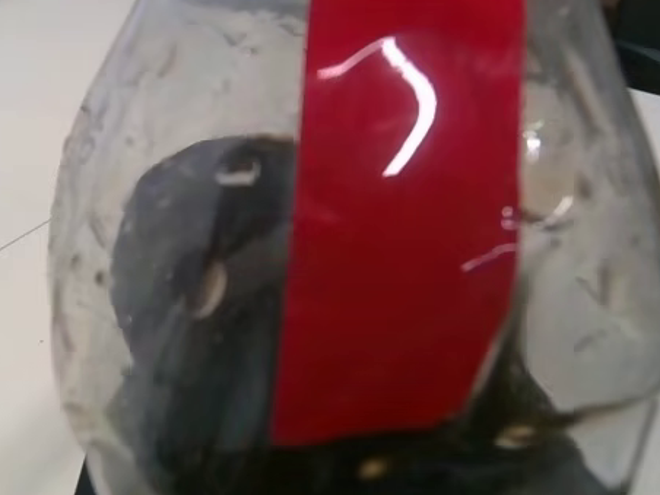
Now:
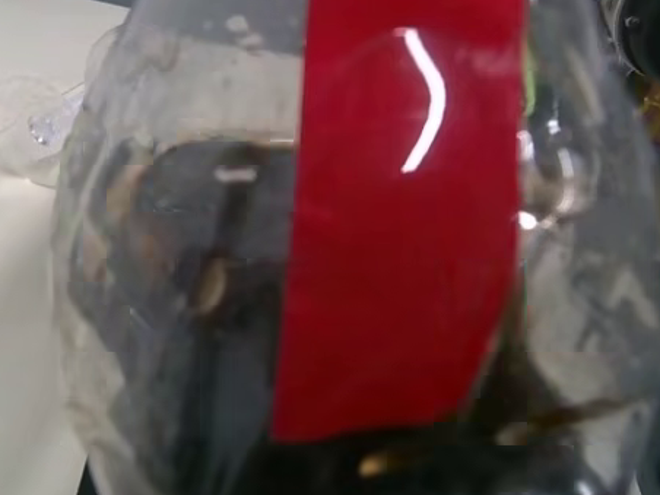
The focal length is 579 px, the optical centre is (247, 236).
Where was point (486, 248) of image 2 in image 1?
on the gripper
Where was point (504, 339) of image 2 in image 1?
on the gripper
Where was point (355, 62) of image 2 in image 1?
moved
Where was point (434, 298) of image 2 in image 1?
on the gripper
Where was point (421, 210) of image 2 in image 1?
on the gripper
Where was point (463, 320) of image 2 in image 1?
on the gripper
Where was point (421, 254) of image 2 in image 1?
on the gripper
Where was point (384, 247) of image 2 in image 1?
on the gripper
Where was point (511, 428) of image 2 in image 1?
on the gripper
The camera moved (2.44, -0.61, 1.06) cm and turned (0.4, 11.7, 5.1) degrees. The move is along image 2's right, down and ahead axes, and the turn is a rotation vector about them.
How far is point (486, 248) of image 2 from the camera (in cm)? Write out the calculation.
In image 1: it moves with the camera, so can't triangulate
Depth by eye ~ 6.5 cm
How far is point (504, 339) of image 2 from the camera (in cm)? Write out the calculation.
In image 1: it moves with the camera, so can't triangulate
Depth by eye ~ 7.0 cm
